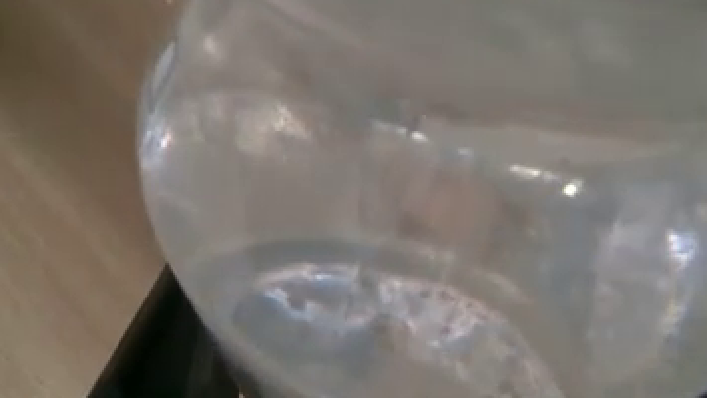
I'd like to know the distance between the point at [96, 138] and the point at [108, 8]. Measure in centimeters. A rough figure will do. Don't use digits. Fifteen centimetres.
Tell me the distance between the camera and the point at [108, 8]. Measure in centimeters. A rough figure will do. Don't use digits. Fifty-four centimetres.
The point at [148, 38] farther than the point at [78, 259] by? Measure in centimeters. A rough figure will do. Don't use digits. Sixteen centimetres.
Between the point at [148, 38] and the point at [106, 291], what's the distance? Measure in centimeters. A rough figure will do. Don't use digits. Twenty-five centimetres.
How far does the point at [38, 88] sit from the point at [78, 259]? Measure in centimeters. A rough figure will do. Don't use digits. Fourteen centimetres.
